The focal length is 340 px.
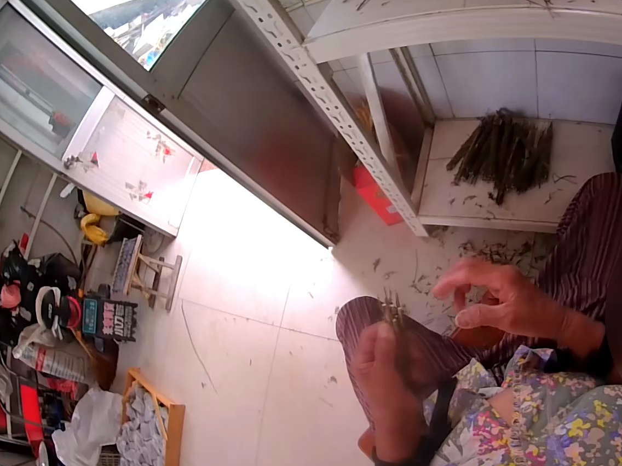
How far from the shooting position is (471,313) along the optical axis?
0.988ft

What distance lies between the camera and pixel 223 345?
1511 mm

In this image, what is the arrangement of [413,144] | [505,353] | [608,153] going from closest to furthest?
[505,353] → [608,153] → [413,144]

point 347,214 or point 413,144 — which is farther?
point 347,214

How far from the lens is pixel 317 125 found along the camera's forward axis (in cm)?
140.3

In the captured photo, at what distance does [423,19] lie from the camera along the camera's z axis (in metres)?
0.386

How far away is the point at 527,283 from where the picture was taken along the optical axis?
27.7 cm

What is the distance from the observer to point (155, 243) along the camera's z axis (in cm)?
226.3

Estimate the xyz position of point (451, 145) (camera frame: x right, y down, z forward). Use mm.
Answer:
(466, -312, 1057)

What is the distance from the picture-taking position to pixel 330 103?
0.634 meters

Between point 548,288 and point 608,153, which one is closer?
point 548,288

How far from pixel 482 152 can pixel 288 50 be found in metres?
0.730

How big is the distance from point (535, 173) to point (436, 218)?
34.4cm

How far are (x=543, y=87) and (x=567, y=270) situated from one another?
0.725 m

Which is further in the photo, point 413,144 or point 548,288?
point 413,144

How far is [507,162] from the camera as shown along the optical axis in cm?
86.7

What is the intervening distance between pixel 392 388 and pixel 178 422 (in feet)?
5.282

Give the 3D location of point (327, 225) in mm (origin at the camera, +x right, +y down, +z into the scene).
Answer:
(62, -30, 1310)

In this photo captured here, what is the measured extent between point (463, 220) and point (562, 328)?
732 millimetres

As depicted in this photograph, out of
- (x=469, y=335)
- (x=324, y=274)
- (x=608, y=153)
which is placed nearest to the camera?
(x=469, y=335)

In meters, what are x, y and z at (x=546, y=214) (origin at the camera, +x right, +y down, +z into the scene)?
(0.671, -0.068, 0.802)

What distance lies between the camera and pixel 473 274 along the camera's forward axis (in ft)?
0.998

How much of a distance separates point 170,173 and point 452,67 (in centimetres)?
188.5
